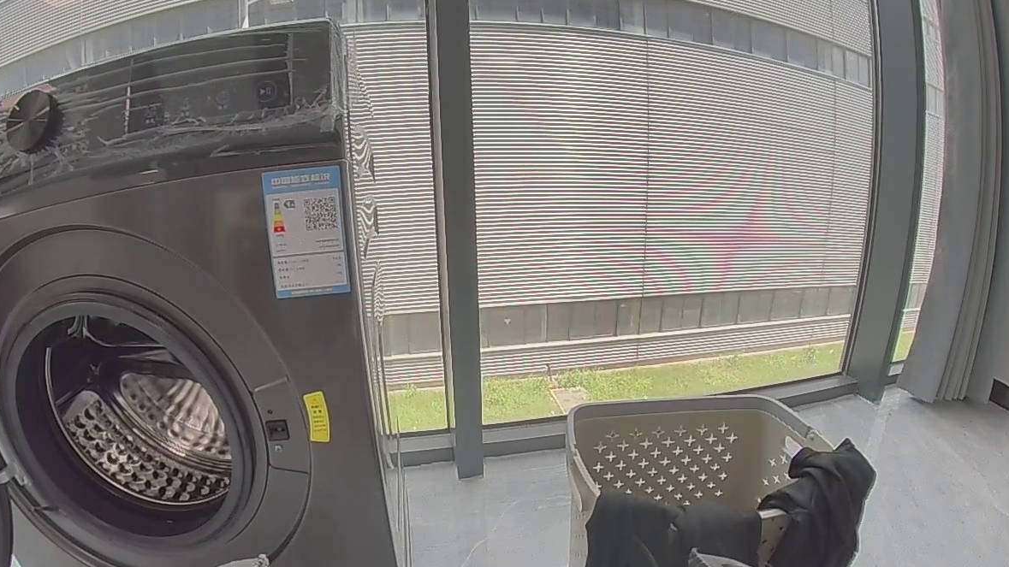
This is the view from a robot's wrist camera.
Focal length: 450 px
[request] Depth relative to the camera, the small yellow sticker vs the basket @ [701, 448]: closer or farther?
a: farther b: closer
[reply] b
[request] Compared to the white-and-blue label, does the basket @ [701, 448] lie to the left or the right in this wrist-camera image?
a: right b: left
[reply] a
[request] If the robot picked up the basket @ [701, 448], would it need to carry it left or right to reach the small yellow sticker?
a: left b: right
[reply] a
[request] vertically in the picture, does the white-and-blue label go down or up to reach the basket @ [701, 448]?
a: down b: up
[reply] a
